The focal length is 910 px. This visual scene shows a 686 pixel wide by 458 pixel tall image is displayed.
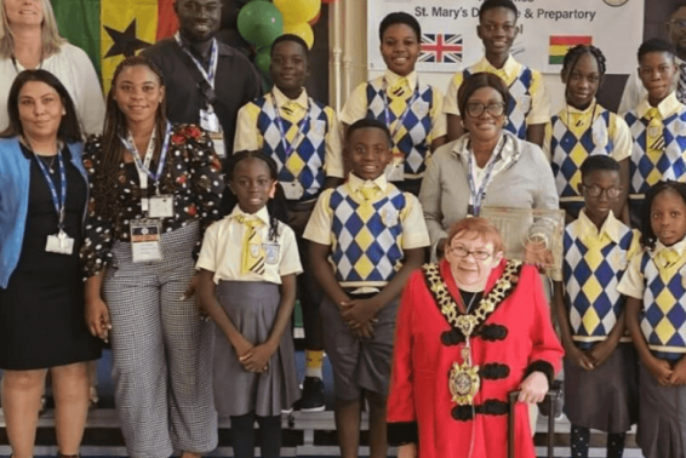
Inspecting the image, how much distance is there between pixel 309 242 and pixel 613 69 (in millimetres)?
3131

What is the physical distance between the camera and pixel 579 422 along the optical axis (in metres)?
3.34

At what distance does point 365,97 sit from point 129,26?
2.56 metres

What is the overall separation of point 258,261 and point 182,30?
47.2 inches

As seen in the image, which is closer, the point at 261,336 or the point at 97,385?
the point at 261,336

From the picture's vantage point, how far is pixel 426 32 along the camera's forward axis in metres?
5.74

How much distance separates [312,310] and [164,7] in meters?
2.64

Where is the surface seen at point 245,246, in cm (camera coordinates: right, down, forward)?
(-35, 6, 336)

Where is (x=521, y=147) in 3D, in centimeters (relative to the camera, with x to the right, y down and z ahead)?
(67, -31, 341)

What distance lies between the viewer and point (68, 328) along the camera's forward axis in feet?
12.0

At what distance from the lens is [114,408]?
4.39m

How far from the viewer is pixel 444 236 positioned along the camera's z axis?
345 centimetres

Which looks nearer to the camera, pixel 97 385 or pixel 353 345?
pixel 353 345

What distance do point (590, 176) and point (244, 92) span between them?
160 centimetres

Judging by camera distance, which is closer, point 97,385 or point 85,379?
point 85,379

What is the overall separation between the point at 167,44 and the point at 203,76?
0.70 ft

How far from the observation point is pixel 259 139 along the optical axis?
12.5 ft

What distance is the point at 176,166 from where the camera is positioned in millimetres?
3494

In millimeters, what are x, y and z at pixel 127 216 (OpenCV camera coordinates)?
(-808, -49, 3500)

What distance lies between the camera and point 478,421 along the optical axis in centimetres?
259

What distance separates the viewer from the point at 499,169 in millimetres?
3362
